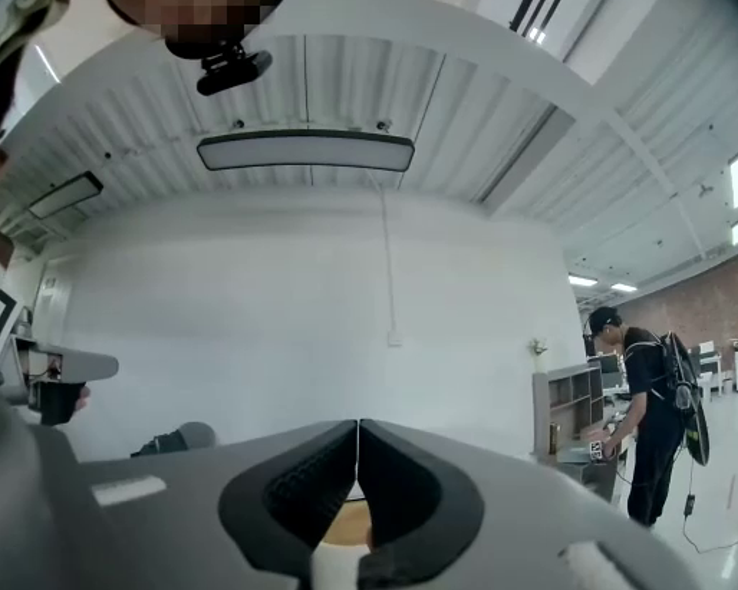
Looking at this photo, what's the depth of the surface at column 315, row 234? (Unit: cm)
151.4 centimetres
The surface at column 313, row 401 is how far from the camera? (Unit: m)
1.119 metres
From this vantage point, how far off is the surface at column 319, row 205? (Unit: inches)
63.7 inches
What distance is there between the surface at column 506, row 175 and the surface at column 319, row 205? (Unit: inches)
61.6 inches
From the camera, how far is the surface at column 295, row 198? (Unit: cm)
161.3 centimetres
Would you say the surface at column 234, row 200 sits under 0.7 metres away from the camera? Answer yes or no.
no
